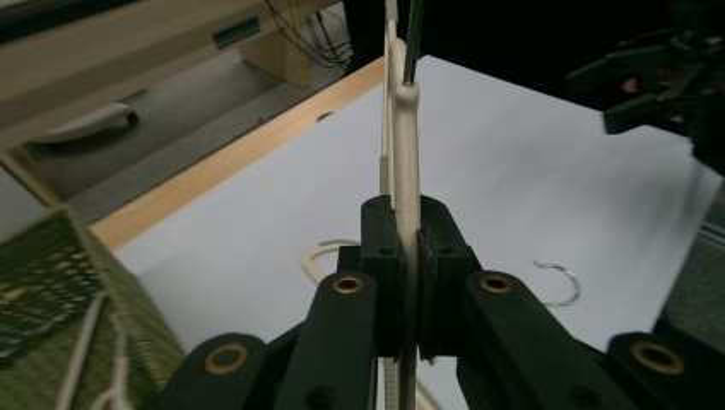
What's the distance from my viewpoint to pixel (664, 279)?
(A) 36.8 cm
(B) 23.0 cm
(C) 59.0 cm
A

What's farther from the viewpoint: pixel (508, 207) or pixel (134, 106)?
(A) pixel (134, 106)
(B) pixel (508, 207)
A

Which is closer to the camera if you compare pixel (662, 173) and pixel (74, 183)?
(A) pixel (662, 173)
(B) pixel (74, 183)
A

